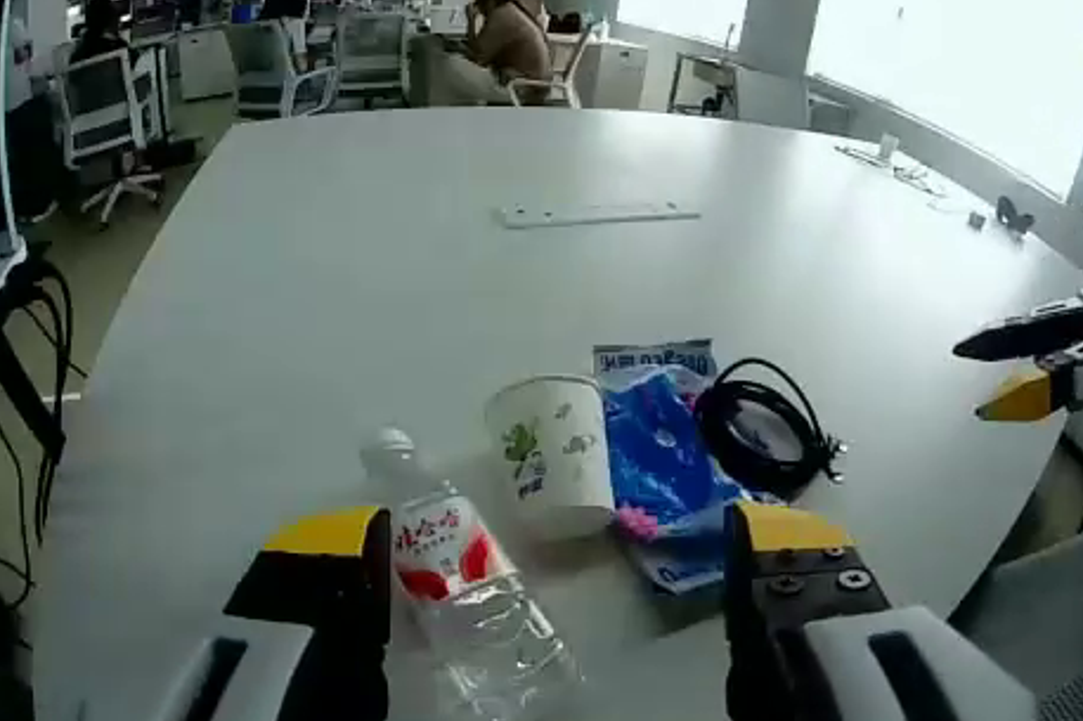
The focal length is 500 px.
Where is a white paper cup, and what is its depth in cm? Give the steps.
Pixel: (547, 426)
Endpoints: (503, 464), (606, 449)
Size in pixels = √((606 − 503)² + (464 − 449)²) = 104 px
Real size ≈ 5.6 cm
Distance from the camera = focal length × real size / size in pixels = 500 × 5.6 / 104 = 26.9 cm
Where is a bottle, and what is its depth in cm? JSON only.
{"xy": [509, 665], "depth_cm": 15.9}
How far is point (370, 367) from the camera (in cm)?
35.9
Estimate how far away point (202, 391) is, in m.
0.302
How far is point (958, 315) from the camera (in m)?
0.556
